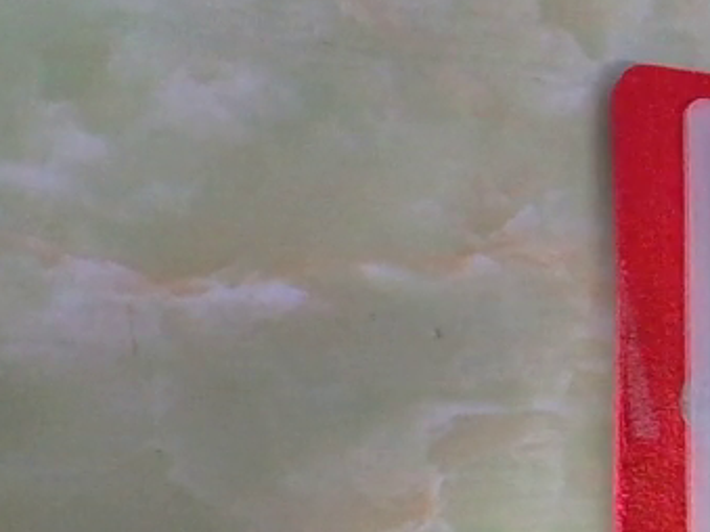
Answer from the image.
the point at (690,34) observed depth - 14.1 cm.
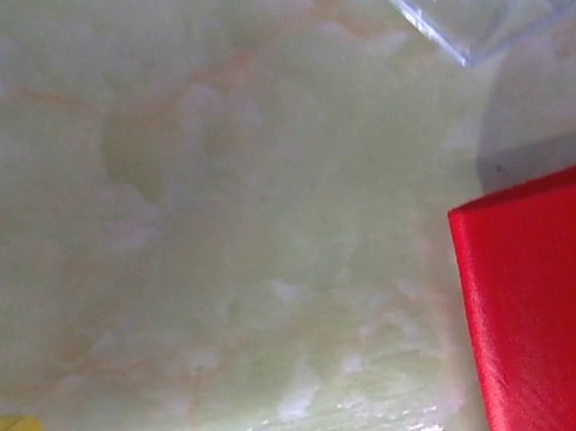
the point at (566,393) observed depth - 13.6 cm.
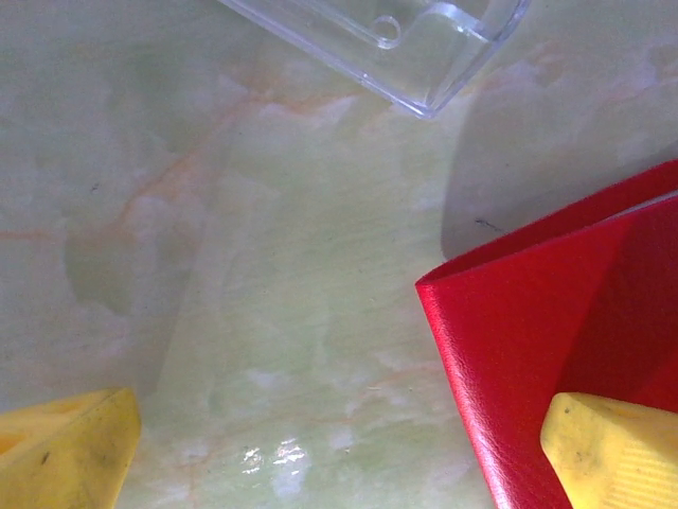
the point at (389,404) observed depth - 10.1 cm.
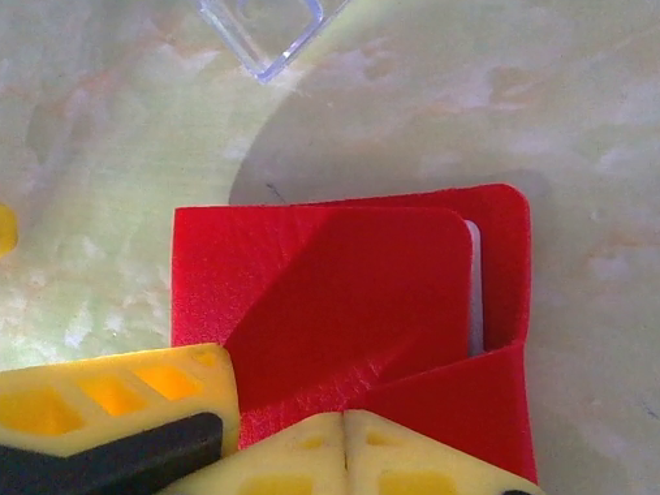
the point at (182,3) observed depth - 14.2 cm.
